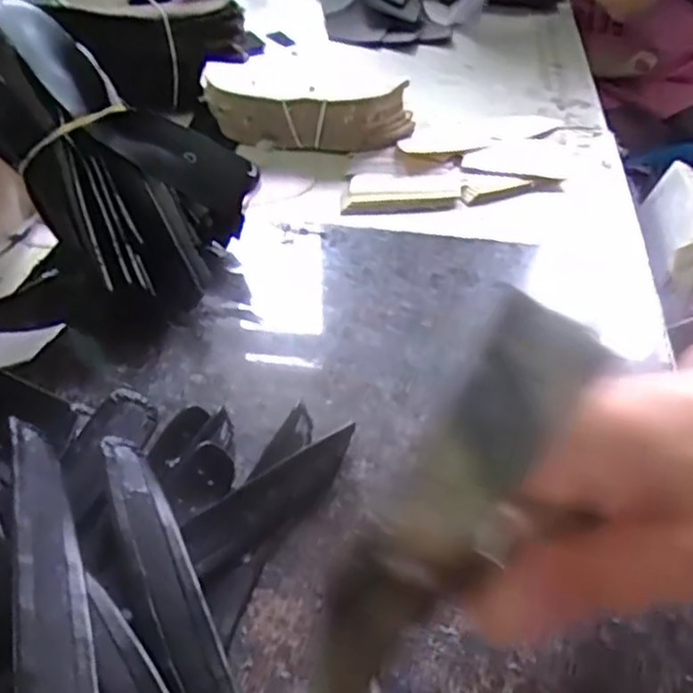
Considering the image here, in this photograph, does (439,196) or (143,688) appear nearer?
(143,688)

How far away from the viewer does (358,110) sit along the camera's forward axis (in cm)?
53.8

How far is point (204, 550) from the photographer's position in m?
0.260

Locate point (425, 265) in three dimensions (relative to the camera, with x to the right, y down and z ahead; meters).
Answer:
(0.047, -0.048, 0.414)

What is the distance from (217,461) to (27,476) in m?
0.073

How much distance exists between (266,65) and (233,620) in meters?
0.696

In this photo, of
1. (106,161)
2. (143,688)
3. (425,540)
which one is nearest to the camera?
(425,540)

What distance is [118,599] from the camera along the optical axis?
0.238 meters

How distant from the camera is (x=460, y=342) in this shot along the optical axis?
364 mm

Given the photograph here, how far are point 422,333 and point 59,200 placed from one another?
0.211 m

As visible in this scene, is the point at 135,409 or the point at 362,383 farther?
the point at 362,383

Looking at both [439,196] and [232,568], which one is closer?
[232,568]

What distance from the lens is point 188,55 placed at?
612mm

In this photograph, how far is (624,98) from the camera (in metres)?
0.896

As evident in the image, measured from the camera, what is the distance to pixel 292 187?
0.520 meters

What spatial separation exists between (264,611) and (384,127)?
403mm

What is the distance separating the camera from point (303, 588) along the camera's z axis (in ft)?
0.862

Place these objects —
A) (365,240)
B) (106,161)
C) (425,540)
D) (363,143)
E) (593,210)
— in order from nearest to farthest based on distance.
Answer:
1. (425,540)
2. (106,161)
3. (365,240)
4. (593,210)
5. (363,143)

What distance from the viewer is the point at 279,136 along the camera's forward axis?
569 millimetres

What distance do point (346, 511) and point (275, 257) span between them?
20.8 centimetres

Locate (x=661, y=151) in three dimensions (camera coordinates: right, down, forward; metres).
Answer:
(0.396, -0.245, 0.878)

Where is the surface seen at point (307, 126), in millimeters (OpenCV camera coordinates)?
(-31, -176, 556)
